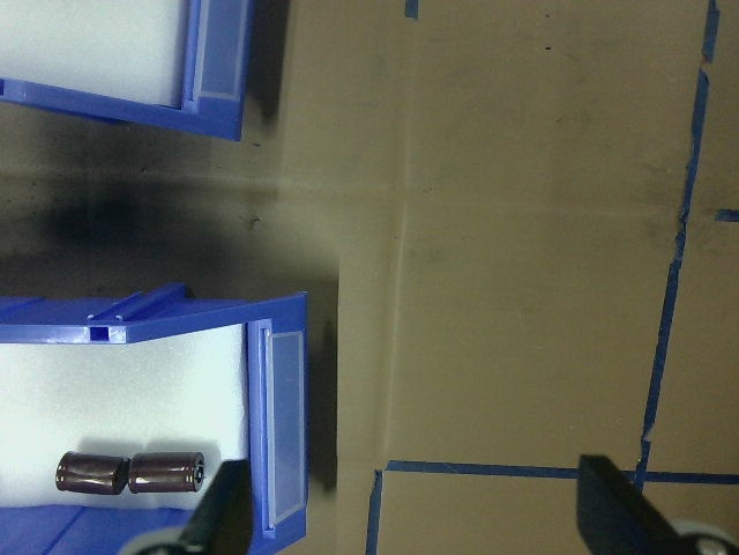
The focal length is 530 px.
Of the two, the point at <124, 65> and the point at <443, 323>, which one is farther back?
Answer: the point at <443, 323>
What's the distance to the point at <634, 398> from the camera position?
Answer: 47.0 cm
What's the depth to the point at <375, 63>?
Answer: 41.5 cm
